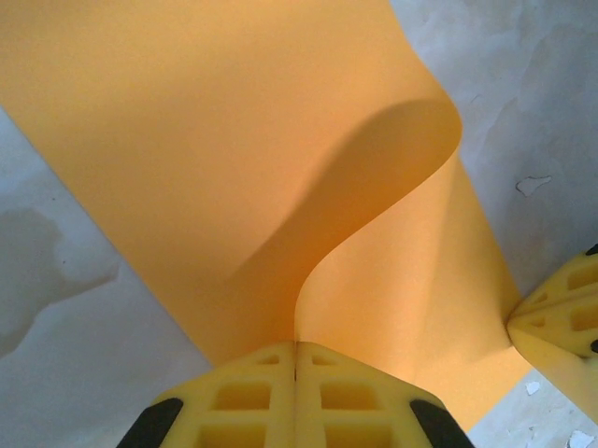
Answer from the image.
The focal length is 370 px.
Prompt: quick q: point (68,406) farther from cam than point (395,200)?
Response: nope

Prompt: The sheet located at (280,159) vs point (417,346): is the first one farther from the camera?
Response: nope

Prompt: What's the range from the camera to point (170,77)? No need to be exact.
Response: about 9 centimeters

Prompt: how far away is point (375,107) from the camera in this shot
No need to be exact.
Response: about 11 centimeters

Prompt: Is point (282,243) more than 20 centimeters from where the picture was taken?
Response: nope

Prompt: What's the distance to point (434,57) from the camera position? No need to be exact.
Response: about 11 centimeters

